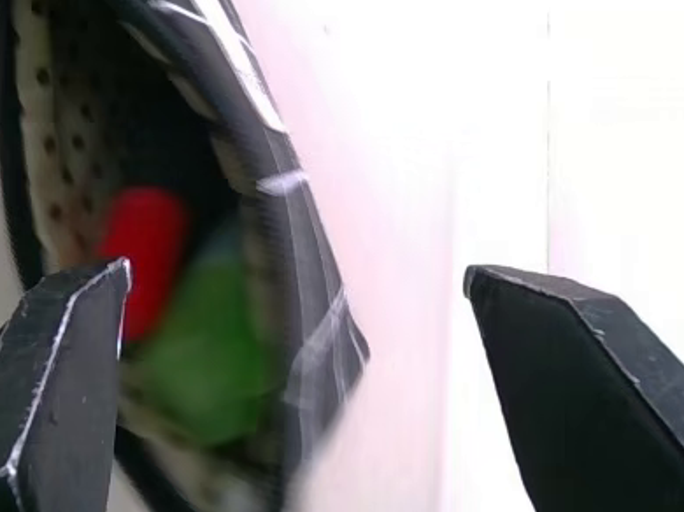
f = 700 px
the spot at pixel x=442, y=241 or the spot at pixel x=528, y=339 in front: The spot at pixel x=528, y=339.
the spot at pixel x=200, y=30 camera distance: 120 millimetres.
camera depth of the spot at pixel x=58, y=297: 76 millimetres.
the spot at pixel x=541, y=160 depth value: 306 millimetres.
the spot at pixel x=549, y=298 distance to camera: 84 millimetres.
